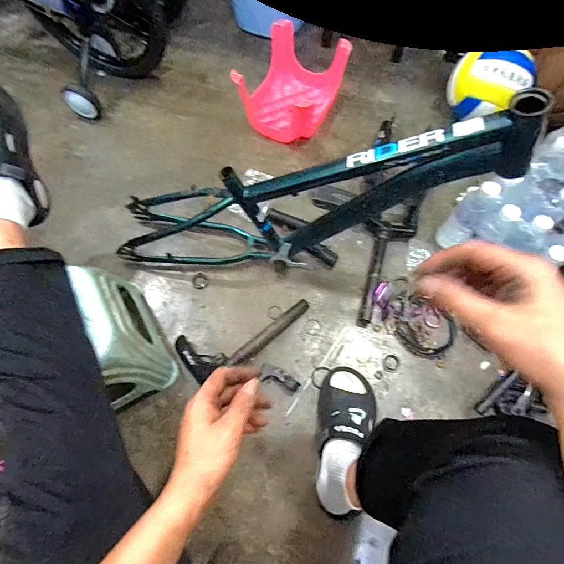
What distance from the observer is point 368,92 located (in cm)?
113.6

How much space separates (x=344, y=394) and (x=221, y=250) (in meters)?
0.461

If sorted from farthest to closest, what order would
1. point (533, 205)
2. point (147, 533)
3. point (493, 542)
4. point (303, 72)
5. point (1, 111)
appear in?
1. point (303, 72)
2. point (533, 205)
3. point (1, 111)
4. point (147, 533)
5. point (493, 542)

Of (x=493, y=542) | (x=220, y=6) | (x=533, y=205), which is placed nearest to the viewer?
(x=493, y=542)

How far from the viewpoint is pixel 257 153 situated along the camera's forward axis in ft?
3.399

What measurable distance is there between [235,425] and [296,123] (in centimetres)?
78.8

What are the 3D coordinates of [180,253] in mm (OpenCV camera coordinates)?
(-255, -72, 890)

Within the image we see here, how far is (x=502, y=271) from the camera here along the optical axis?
0.858 ft

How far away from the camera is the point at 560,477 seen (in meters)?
0.256

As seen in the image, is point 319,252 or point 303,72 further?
point 303,72

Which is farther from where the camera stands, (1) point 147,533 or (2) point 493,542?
(1) point 147,533

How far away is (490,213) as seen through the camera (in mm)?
751

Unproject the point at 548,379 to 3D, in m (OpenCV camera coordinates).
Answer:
(0.185, 0.068, 0.246)

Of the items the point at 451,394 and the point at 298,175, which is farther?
the point at 451,394

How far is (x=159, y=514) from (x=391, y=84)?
4.157 ft

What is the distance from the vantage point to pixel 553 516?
25.3cm

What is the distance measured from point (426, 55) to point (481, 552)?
53.31 inches

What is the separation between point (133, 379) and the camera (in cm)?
65.9

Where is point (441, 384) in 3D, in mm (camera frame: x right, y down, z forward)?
(354, 227, 786)

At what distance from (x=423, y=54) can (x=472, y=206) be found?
71.6cm

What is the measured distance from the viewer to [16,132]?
2.090 ft

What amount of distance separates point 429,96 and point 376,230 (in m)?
0.522

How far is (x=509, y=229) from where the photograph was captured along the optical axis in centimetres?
72.5
